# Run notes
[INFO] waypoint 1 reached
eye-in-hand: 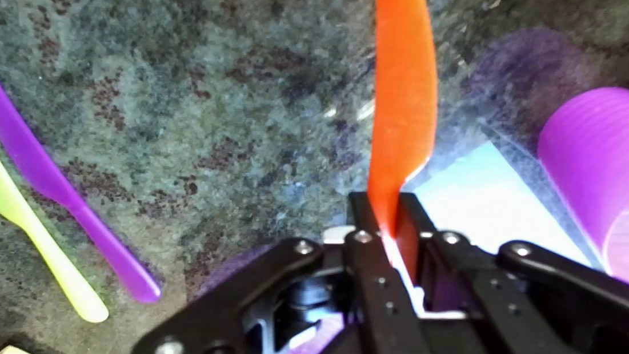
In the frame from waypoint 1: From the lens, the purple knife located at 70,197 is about 0.251 m away.
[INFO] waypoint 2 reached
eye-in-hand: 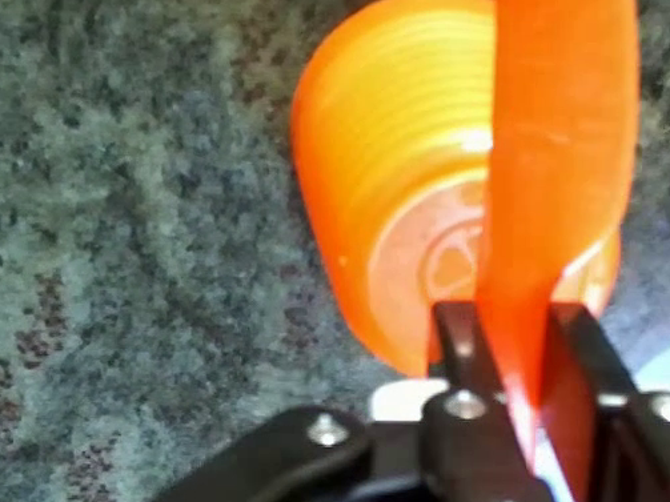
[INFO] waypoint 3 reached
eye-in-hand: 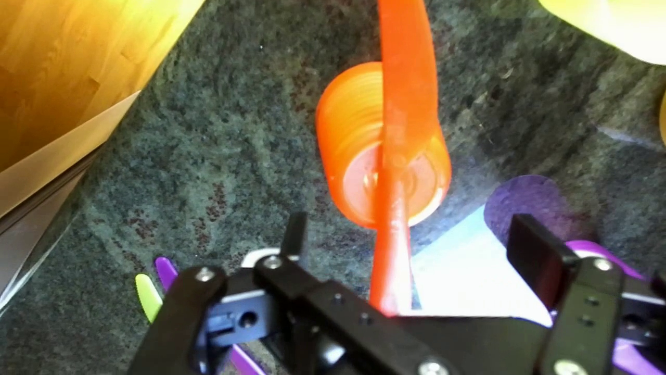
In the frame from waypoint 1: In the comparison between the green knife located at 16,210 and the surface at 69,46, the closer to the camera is the surface at 69,46.
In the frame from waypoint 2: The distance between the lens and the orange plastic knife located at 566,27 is 0.146 m.
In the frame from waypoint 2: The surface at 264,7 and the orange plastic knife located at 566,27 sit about 0.120 m from each other.
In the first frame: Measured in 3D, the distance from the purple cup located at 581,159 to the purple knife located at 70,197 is 0.277 m.
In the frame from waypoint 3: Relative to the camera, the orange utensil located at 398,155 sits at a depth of 0.164 m.
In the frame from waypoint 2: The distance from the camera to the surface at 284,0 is 0.250 m.
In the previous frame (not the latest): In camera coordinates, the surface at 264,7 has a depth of 0.250 m.
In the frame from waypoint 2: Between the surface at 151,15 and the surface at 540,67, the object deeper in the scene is the surface at 151,15.
